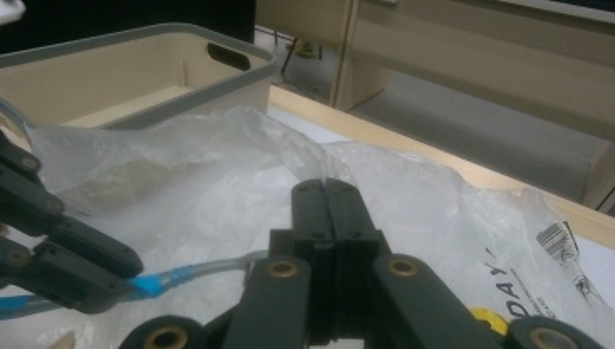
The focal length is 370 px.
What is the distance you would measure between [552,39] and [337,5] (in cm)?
84.0

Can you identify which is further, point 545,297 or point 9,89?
point 9,89

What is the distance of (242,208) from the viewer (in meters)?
0.334

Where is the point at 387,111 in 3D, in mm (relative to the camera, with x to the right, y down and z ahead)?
(460, -361, 2135)

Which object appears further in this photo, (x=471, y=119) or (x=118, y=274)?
(x=471, y=119)

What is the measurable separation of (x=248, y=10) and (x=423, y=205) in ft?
4.188

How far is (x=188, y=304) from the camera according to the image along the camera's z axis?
0.253m

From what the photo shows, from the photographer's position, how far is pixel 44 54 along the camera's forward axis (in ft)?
1.257

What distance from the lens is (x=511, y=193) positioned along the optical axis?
1.084 feet

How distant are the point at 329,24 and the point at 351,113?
1.681 ft

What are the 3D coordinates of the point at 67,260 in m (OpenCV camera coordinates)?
(-0.099, 0.036, 0.144)

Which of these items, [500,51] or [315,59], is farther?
[315,59]

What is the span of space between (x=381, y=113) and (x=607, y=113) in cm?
101.7

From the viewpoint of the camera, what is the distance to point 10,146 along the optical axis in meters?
0.153

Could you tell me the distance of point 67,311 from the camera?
9.46 inches

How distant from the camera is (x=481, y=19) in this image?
1377 mm

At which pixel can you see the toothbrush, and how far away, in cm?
[186,276], 17.5 cm

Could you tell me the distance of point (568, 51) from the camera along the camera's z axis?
1.290 meters
